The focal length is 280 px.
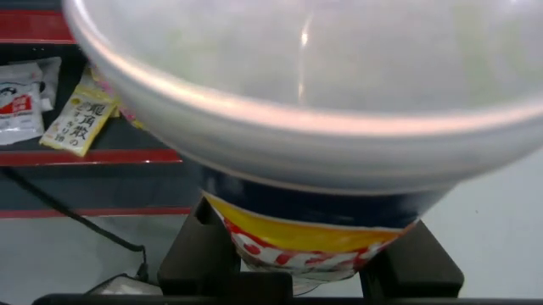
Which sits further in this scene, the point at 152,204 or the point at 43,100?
the point at 152,204

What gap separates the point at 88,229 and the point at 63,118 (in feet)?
1.79

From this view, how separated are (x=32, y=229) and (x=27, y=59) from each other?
2.156 feet

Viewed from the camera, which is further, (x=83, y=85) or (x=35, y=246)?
(x=35, y=246)

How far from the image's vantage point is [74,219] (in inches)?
42.52

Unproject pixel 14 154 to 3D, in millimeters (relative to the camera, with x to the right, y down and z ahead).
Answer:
(-658, 6, 714)

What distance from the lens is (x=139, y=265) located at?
103.1 centimetres

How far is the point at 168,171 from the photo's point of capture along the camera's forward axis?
1099mm

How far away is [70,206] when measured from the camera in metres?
1.04

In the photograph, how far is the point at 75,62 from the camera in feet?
2.69

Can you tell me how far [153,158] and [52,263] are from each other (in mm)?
701

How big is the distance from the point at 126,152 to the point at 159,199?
37.7 centimetres

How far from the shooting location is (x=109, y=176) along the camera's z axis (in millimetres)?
1084

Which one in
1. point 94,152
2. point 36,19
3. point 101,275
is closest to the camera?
point 36,19

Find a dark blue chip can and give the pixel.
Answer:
(305, 119)

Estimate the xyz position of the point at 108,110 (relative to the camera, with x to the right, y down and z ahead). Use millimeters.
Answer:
(-436, -112, 744)

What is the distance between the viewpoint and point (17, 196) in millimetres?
1040

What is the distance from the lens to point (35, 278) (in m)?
1.01
